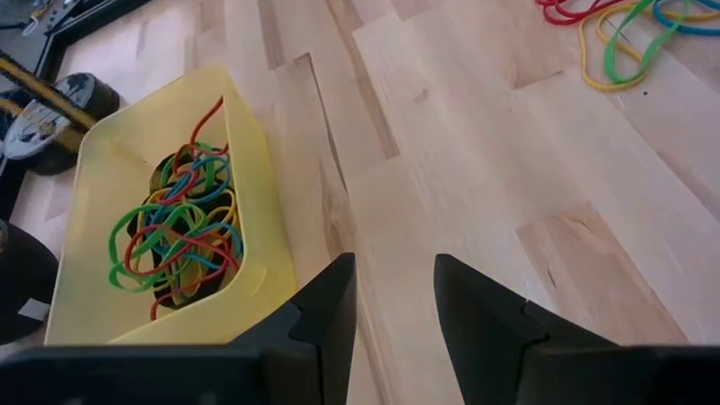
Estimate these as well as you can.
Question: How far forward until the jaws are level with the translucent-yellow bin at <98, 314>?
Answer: 8.6 cm

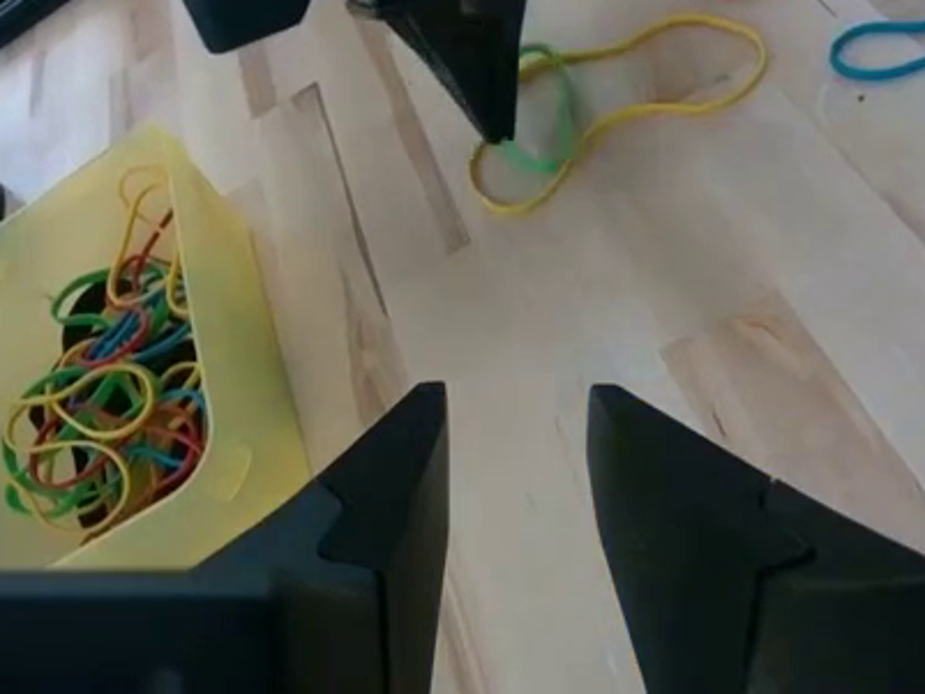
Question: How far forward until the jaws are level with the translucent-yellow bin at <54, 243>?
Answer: 24.7 cm

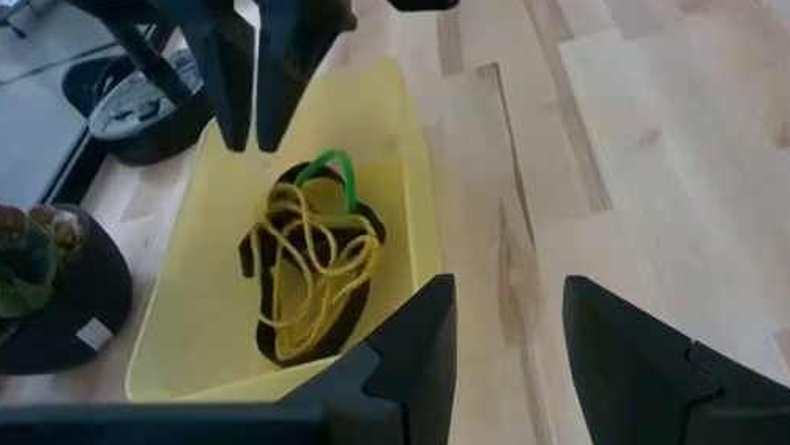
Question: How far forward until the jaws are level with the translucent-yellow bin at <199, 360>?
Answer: 9.9 cm

